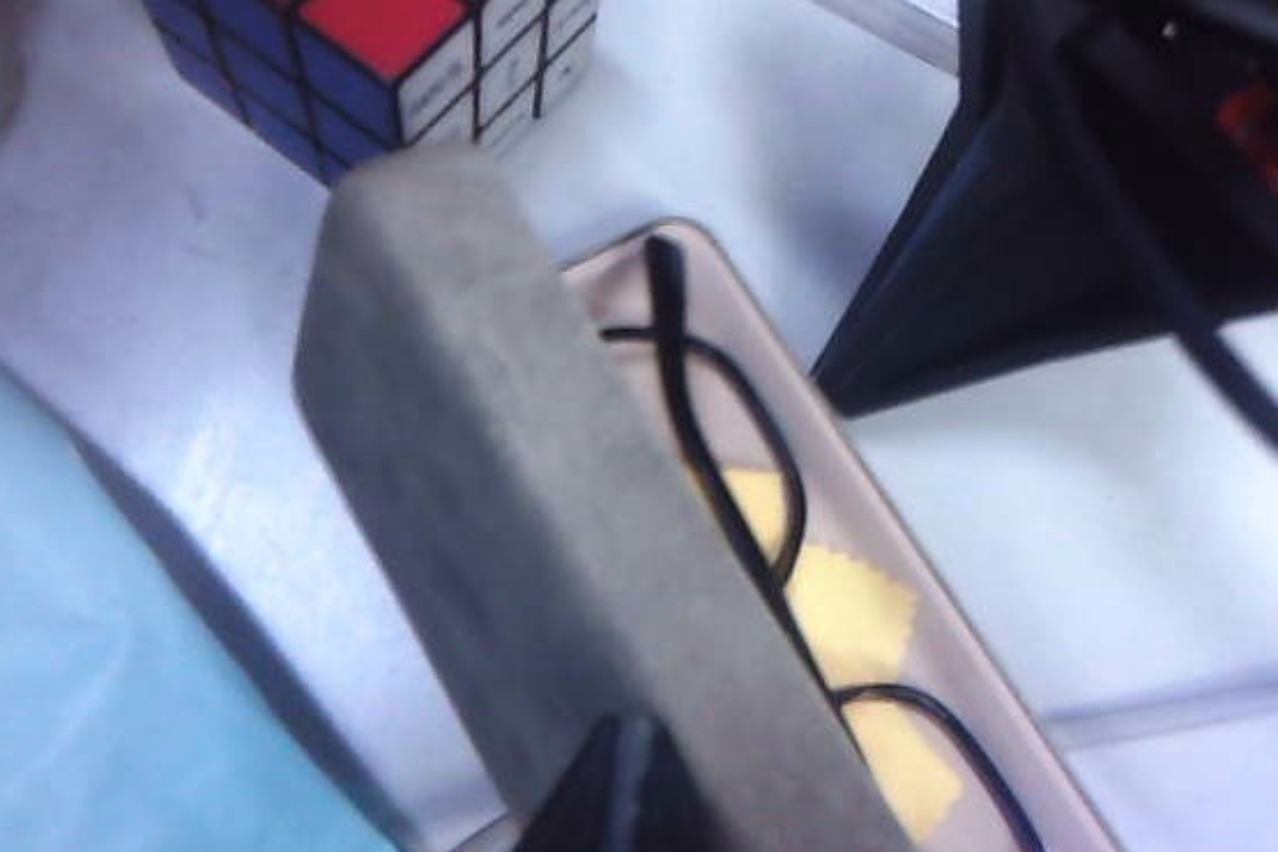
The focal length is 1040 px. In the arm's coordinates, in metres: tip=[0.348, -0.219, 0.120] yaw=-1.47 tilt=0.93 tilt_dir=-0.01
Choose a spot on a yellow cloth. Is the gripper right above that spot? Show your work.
Yellow cloth: at (841, 618)
Where the gripper would land: (631, 732)
Gap right in the picture ≈ 0.043 m
Gap up in the picture ≈ 0.023 m
Picture right, in the arm's axes = (cos(yaw), sin(yaw)) = (cos(-1.47), sin(-1.47)) = (0.101, -0.995)
Picture up, in the arm's axes = (-sin(yaw), cos(yaw)) = (0.995, 0.101)
Move = gap right · picture right + gap up · picture up = 0.043 · (0.101, -0.995) + 0.023 · (0.995, 0.101) = (0.027, -0.040) m
Target = tip + move = (0.348, -0.219) + (0.027, -0.040) = (0.375, -0.259) m
Length of the move = √(0.027² + (-0.040)²) = 0.048 m
Lined up (within 0.02 m)? 0.048 ≥ 0.02, so no
